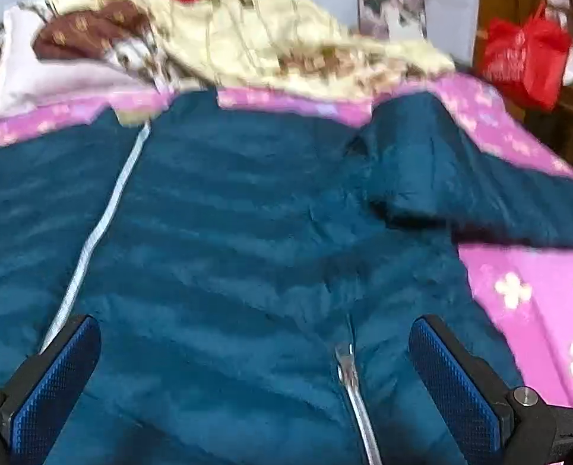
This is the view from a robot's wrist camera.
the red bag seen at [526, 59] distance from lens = 34 inches.
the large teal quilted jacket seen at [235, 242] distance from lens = 11 inches.
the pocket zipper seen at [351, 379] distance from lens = 7 inches.
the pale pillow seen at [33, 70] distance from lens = 24 inches.
